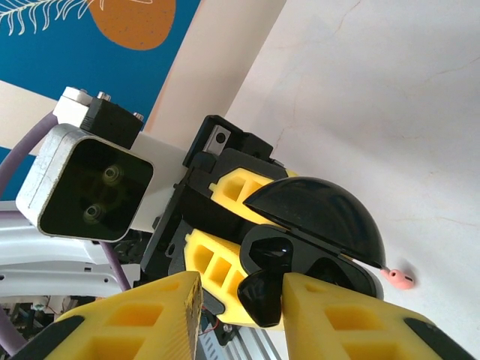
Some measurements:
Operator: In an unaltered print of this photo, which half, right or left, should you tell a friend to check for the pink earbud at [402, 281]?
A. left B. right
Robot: B
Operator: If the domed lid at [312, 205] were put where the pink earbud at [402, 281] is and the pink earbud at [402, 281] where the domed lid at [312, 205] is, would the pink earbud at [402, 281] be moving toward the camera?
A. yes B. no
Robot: A
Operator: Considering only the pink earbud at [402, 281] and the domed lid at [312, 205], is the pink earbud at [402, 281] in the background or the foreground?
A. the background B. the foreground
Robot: A
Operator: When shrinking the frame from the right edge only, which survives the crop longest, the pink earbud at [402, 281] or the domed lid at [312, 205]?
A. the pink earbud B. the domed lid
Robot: B
